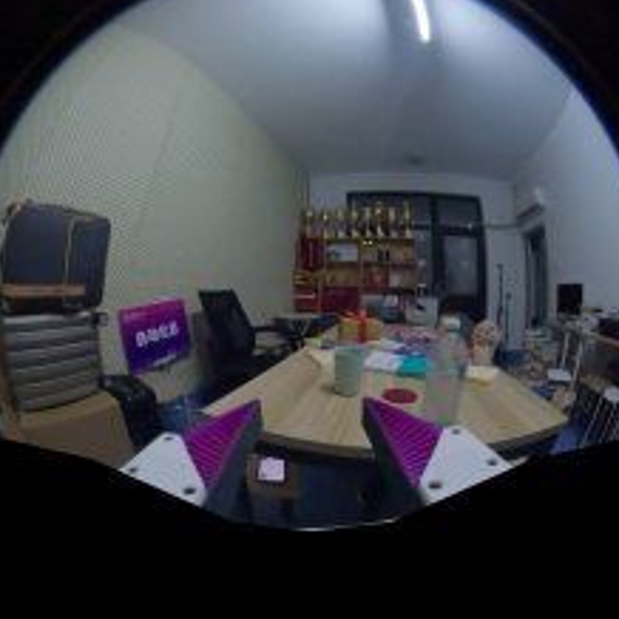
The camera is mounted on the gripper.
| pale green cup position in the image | (x=347, y=370) |
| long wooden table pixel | (x=322, y=415) |
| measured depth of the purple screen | 1.45m |
